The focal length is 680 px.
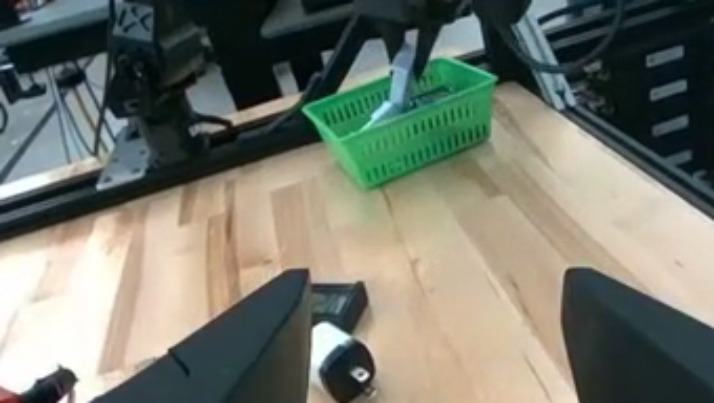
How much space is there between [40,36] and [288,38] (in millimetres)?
358

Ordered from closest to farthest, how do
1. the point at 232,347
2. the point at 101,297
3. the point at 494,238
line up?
the point at 232,347 < the point at 494,238 < the point at 101,297

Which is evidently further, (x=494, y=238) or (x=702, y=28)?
(x=702, y=28)

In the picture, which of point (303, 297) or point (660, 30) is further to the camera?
point (660, 30)

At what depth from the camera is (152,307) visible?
505 millimetres

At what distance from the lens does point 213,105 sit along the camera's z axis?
102.9 cm

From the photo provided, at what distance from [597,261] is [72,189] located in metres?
0.542

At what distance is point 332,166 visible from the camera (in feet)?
2.094

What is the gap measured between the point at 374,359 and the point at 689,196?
0.785ft

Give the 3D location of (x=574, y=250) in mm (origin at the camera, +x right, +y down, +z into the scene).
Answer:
(138, 31, 429)

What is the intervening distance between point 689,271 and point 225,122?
0.503 metres

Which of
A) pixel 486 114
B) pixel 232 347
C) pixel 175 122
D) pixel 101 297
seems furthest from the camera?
pixel 175 122

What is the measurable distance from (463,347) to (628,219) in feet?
0.498

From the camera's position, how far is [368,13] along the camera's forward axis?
494 mm

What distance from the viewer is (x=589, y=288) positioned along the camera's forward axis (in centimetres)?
9.6

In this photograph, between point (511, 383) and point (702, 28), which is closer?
point (511, 383)

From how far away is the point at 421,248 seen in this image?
47.8 centimetres

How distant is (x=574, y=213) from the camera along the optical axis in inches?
18.38

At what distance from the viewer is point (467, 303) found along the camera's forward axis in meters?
0.413

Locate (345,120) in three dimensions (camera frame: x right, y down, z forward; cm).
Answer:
(-1.1, -7.7, 64.4)

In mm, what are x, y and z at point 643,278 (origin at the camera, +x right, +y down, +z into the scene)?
(166, 44, 389)

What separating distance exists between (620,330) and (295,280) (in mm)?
45

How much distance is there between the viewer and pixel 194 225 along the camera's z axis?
0.608 m
